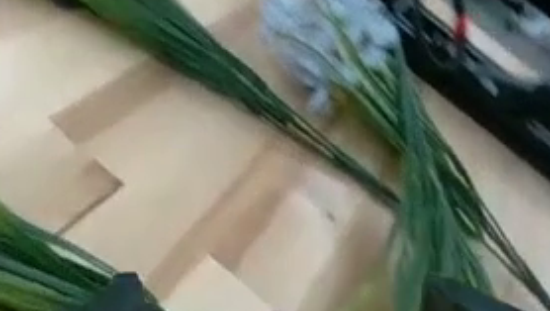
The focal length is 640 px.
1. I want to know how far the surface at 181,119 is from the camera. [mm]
309 mm
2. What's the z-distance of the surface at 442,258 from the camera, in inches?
11.5 in
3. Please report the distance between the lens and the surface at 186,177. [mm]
284 mm
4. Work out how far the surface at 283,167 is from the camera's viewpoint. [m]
0.327 m
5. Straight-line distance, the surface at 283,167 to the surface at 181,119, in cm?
5.8 cm
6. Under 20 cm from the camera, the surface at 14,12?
no
